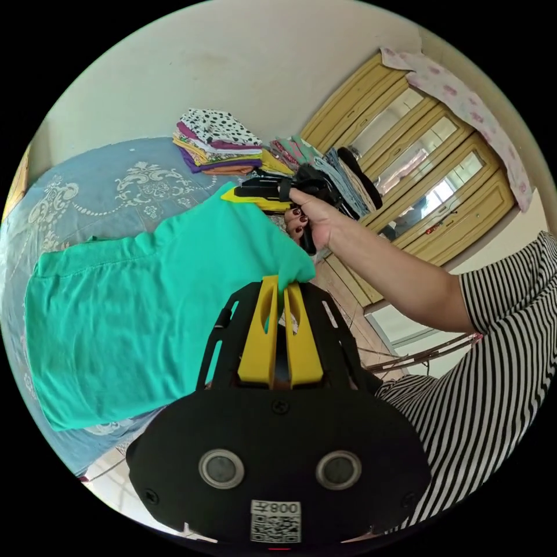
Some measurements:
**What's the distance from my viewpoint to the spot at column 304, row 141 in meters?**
1.26 m.

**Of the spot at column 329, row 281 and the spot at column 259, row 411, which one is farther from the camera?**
The spot at column 329, row 281.

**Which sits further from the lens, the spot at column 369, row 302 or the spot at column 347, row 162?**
The spot at column 369, row 302.

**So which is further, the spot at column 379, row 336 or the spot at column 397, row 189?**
The spot at column 379, row 336.

